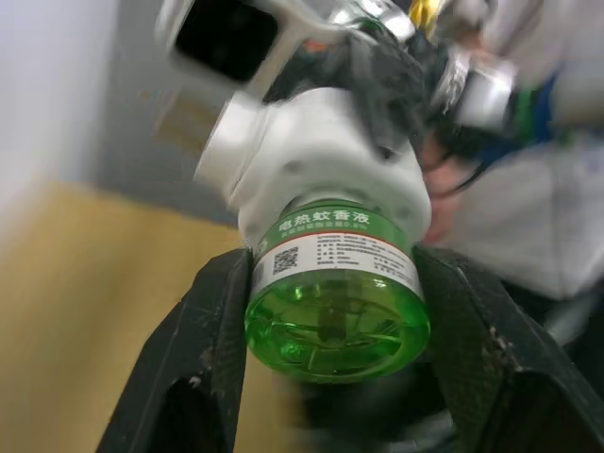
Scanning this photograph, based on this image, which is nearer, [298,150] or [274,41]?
[298,150]

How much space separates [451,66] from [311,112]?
0.189m

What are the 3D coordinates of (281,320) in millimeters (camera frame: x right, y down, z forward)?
(-4, 21, 80)

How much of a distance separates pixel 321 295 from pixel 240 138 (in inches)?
2.25

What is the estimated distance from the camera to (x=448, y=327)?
75mm

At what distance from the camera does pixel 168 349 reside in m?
0.061

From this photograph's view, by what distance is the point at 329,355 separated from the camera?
0.088 m

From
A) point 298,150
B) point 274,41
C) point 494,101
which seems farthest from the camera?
point 494,101

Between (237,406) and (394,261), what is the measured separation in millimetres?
43

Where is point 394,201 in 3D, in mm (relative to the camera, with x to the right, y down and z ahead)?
(26, -6, 103)

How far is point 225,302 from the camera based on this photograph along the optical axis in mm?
71

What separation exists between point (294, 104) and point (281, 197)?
3.3cm

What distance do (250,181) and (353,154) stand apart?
0.095 feet

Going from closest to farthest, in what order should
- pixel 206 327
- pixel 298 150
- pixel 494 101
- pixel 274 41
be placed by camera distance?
1. pixel 206 327
2. pixel 298 150
3. pixel 274 41
4. pixel 494 101

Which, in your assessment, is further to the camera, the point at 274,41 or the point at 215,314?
the point at 274,41

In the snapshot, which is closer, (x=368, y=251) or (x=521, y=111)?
(x=368, y=251)

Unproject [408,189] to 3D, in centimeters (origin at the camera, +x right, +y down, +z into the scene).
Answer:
(3.0, -0.9, 10.2)

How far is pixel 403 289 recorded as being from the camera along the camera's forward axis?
77 millimetres

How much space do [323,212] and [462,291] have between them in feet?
0.113

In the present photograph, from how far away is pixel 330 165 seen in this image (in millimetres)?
96

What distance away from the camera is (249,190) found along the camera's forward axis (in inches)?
4.13

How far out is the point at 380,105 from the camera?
0.372 feet

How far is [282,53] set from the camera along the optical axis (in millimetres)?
160
